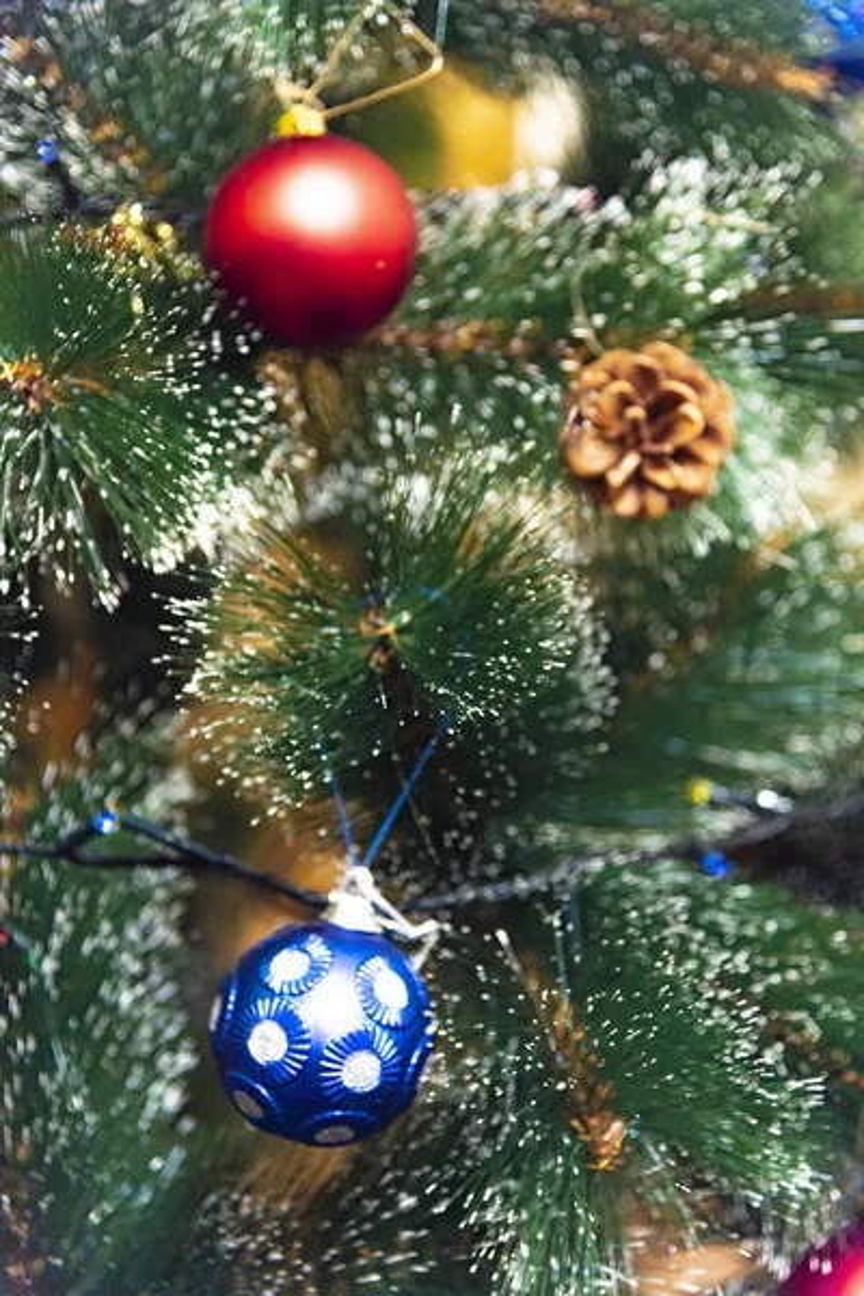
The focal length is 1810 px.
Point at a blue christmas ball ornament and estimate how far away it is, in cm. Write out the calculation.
Position in the image: (322, 1033)
Endpoints: (268, 1132), (376, 934)
Span in the image = √((376 - 268)² + (1132 - 934)²) = 226 px
Actual span ≈ 5.8 cm
Distance = focal length × actual span / span in the image = 1810 × 5.8 / 226 = 46.5 cm
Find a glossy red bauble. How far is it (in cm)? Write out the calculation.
Position in the image: (312, 238)
Endpoints: (251, 154), (372, 327)
Span in the image = √((372 - 251)² + (327 - 154)²) = 211 px
Actual span ≈ 5.8 cm
Distance = focal length × actual span / span in the image = 1810 × 5.8 / 211 = 49.8 cm
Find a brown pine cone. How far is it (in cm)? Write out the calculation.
Position in the image: (646, 430)
Endpoints: (612, 510), (683, 353)
Span in the image = √((683 - 612)² + (510 - 353)²) = 172 px
Actual span ≈ 5.2 cm
Distance = focal length × actual span / span in the image = 1810 × 5.2 / 172 = 54.7 cm
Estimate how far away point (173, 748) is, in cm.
57.3
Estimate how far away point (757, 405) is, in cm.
58.2
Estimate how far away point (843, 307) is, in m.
0.589
